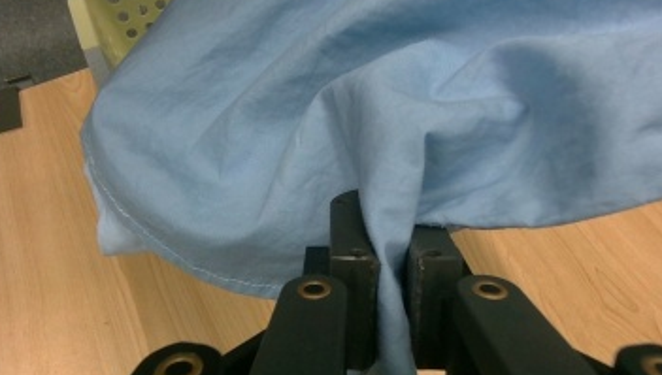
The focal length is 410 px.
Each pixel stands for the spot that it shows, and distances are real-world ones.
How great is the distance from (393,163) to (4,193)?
0.340m

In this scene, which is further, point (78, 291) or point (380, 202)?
point (78, 291)

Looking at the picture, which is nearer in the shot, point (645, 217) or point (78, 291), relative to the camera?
point (78, 291)

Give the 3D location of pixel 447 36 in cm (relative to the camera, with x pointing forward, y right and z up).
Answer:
(10.0, 2.9, 3.7)

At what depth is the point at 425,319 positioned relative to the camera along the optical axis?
77 millimetres

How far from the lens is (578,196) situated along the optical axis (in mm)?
87

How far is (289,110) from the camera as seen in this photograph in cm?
11.5

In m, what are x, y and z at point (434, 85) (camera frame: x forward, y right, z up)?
(0.096, 0.024, 0.024)

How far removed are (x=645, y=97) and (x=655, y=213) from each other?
0.288m

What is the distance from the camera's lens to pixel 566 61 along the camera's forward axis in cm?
8.7

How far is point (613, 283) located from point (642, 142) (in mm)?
249

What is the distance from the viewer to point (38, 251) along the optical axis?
0.946 feet

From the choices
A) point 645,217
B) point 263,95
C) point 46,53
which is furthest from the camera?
point 46,53

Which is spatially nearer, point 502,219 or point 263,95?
point 502,219

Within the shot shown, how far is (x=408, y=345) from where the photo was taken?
79mm

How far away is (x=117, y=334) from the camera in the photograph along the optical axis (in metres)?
0.262

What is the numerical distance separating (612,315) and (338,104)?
0.272 metres

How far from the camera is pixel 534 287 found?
0.277 metres

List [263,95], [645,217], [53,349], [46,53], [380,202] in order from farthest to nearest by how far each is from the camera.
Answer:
[46,53], [645,217], [53,349], [263,95], [380,202]

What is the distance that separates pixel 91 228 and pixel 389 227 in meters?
0.280

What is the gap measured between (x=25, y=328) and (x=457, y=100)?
304mm

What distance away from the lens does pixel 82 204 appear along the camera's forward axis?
305 millimetres

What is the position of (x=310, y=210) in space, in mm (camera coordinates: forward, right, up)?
(108, -5, -6)
